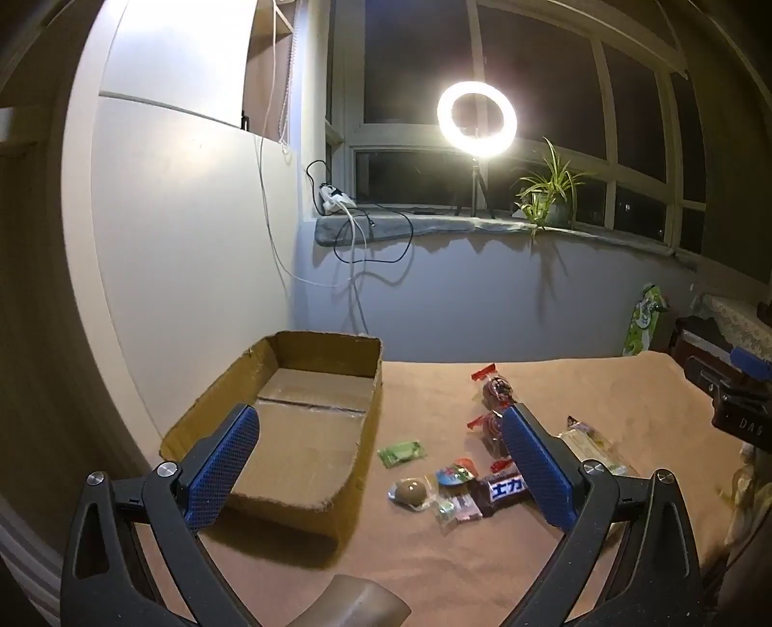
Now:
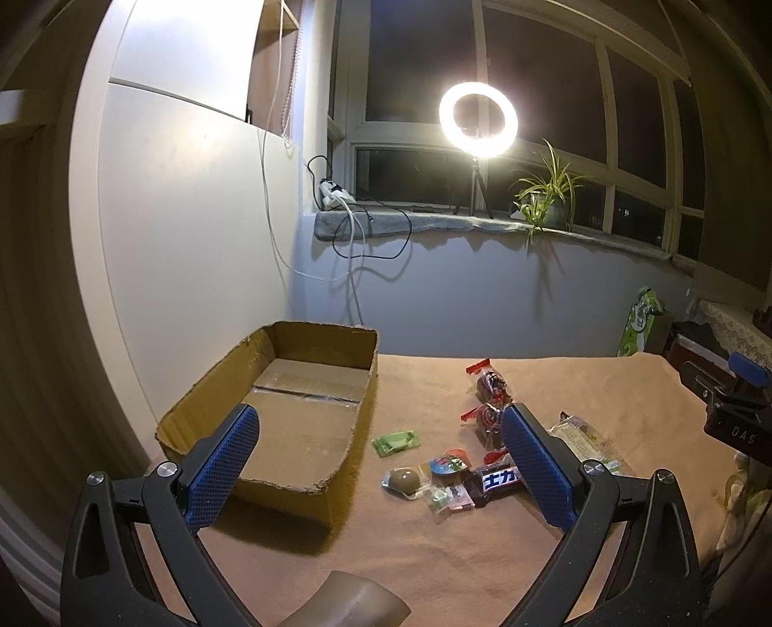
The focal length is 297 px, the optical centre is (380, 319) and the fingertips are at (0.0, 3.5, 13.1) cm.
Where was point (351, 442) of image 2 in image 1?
[357, 455]
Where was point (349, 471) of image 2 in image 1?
[355, 483]
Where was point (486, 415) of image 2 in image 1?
[492, 423]
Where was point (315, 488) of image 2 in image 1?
[321, 505]
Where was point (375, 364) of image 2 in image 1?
[379, 373]
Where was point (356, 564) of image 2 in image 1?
[363, 577]
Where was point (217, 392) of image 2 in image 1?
[221, 405]
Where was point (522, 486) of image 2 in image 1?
[528, 494]
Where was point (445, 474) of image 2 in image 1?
[452, 485]
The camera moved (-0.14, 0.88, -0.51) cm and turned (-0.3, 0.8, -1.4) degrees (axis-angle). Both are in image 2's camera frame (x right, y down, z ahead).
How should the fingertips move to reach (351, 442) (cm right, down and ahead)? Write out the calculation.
In image 1: (357, 455)
Lens distortion: too large to triangulate
Depth by eye ≈ 21.4 cm
Right of the camera ≈ -2.2 cm
Down from the camera ≈ 9.5 cm
From the fingertips = (right, down, depth) - fingertips = (-2.2, 9.5, 21.4) - (0.0, 3.5, 13.1) = (-2.2, 6.0, 8.3) cm
If I closed now, would that point be between the fingertips? no
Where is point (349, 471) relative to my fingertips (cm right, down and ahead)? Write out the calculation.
In image 1: (355, 483)
Lens distortion: too large to triangulate
Depth by eye ≈ 22.0 cm
Right of the camera ≈ -2.5 cm
Down from the camera ≈ 12.5 cm
From the fingertips = (right, down, depth) - fingertips = (-2.5, 12.5, 22.0) - (0.0, 3.5, 13.1) = (-2.5, 9.0, 8.9) cm
If I closed now, would that point be between the fingertips? no
